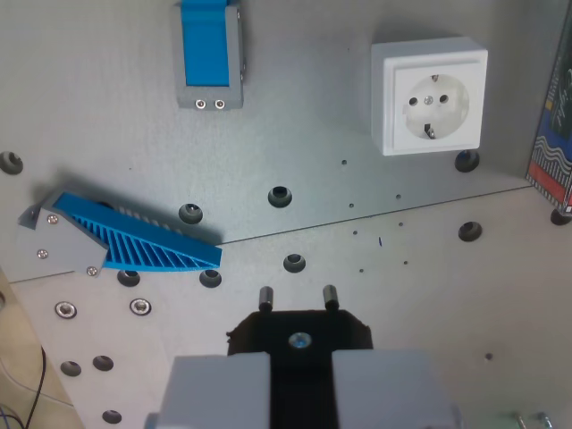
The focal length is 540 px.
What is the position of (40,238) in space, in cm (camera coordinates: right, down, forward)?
(-17.6, 1.3, 38.6)

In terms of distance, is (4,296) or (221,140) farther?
(4,296)

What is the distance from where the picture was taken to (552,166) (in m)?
0.367

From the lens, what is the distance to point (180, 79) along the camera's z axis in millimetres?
333

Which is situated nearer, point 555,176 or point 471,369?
point 555,176

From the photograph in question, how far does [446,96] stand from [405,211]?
10.3 cm

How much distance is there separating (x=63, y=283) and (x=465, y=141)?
33.3cm

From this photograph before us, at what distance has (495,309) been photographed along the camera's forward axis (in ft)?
1.534

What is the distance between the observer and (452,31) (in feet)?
1.178

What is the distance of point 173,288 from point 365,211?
0.172 m

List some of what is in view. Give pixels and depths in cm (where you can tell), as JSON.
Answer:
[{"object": "black plug", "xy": [300, 332]}, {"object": "grey bracket", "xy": [61, 244], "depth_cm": 38.8}, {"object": "grey metal plate", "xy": [115, 135], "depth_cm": 39.0}, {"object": "white socket", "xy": [430, 96], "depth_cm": 34.5}]

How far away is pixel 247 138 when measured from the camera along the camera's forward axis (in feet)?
1.287

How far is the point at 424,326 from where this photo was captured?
18.70 inches

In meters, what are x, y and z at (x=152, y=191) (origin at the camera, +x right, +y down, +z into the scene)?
(-0.104, -0.021, 0.411)

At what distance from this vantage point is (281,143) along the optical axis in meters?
0.394

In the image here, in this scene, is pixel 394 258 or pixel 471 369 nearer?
pixel 394 258

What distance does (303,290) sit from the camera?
45.6cm

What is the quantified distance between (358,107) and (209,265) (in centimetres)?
16.0
